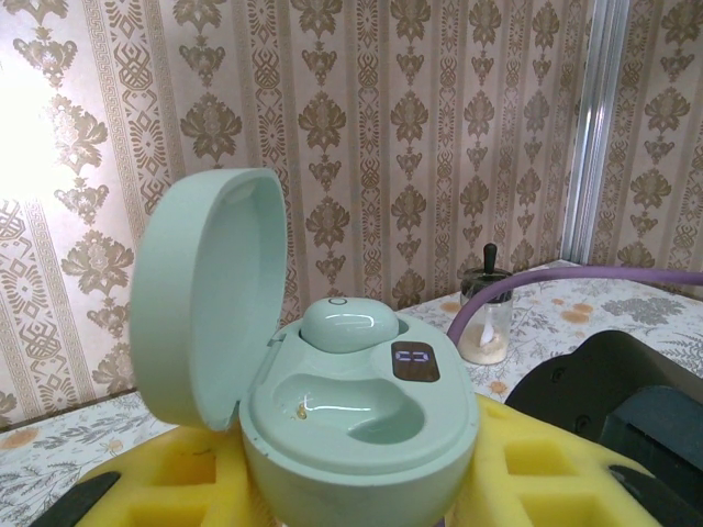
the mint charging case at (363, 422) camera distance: 6.9 centimetres
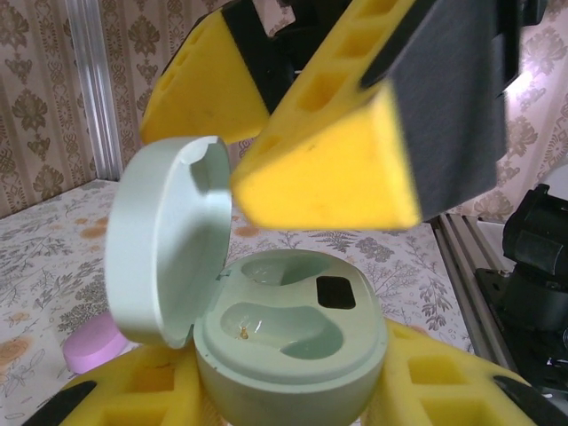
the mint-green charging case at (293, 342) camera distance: 6.9 centimetres
